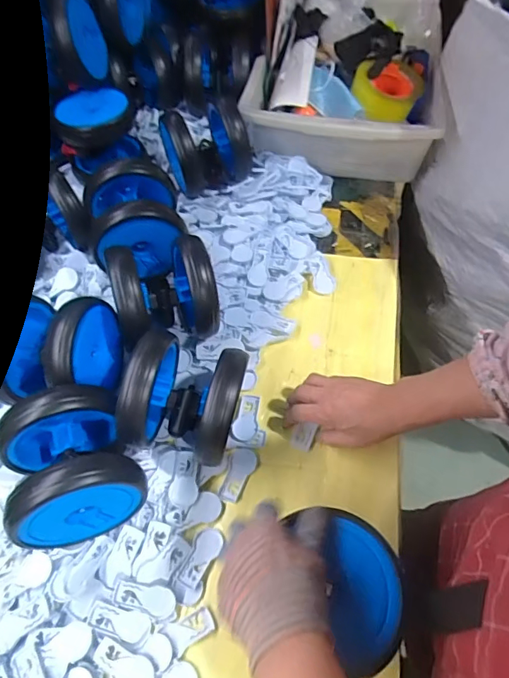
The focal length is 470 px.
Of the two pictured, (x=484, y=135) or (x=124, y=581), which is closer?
(x=124, y=581)

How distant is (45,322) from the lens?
0.60 m

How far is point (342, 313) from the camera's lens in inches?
27.10

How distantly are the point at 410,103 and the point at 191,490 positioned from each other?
0.71 metres

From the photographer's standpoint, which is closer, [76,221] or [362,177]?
[76,221]

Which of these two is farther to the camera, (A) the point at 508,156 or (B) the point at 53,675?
(A) the point at 508,156

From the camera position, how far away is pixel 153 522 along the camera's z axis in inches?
20.61

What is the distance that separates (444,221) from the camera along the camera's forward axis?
79.5 centimetres

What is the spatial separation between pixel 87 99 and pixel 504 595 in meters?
0.86

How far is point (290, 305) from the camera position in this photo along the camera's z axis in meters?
0.69

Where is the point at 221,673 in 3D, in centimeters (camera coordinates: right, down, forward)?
(-3.2, 33.4, 46.5)

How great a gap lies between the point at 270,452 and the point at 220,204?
439 millimetres

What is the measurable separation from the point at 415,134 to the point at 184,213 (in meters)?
0.39

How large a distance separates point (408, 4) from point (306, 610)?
1.08m

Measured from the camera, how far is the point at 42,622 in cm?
47.4

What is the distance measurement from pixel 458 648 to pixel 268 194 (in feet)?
2.19

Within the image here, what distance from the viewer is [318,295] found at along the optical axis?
0.71 meters

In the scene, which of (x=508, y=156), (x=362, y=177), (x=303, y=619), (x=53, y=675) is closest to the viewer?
(x=303, y=619)

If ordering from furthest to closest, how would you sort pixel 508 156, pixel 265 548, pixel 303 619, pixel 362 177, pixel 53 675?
pixel 362 177, pixel 508 156, pixel 53 675, pixel 265 548, pixel 303 619

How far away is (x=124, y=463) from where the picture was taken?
463 mm

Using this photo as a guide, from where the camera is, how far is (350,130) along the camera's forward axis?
0.74m

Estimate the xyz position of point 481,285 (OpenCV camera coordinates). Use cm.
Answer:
(37.6, -8.8, 77.3)

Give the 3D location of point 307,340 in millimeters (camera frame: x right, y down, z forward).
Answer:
(77, 2, 669)
